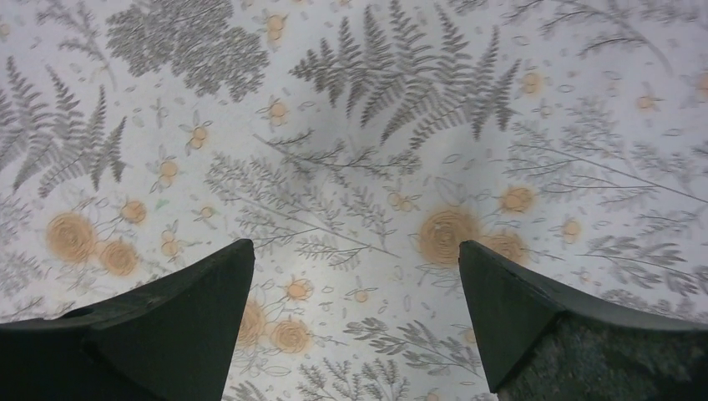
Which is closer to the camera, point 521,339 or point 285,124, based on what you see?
point 521,339

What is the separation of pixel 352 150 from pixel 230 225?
0.108 meters

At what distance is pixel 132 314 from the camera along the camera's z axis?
2.91 inches

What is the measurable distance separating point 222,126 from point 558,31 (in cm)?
24.4

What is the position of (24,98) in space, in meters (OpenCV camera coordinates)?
(-0.250, -0.080, 0.269)

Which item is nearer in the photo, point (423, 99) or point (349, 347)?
point (423, 99)

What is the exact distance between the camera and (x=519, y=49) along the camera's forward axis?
247 mm

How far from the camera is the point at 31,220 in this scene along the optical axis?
28.1 cm

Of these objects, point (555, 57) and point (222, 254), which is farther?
point (555, 57)

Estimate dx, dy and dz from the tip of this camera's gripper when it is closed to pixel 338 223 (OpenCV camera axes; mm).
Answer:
(-13, -4, 118)

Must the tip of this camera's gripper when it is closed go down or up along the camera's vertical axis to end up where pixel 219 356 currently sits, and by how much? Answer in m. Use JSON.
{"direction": "down", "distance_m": 0.030}

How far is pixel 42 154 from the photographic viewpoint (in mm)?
274

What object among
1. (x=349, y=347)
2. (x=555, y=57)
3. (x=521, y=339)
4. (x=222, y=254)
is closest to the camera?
(x=521, y=339)

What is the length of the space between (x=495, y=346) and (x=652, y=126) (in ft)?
0.766

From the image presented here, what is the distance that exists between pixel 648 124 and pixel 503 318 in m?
0.231

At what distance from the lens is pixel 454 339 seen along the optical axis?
0.273 meters

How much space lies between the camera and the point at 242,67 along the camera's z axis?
25.8 cm

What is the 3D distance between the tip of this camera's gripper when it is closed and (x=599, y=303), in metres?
0.088

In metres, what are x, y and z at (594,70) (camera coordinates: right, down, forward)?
(0.163, -0.092, 0.246)

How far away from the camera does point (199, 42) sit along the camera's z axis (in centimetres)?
25.8

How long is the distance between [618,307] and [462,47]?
213 millimetres

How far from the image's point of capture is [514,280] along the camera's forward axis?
0.322 feet

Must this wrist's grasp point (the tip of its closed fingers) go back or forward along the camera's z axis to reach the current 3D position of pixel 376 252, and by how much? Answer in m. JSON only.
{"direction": "forward", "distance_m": 0.119}

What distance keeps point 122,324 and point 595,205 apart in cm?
28.6

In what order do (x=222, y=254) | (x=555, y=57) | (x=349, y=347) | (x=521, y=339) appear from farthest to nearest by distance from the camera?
(x=349, y=347), (x=555, y=57), (x=222, y=254), (x=521, y=339)

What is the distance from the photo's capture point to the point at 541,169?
255mm

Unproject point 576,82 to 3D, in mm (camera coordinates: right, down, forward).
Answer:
(151, -85, 247)
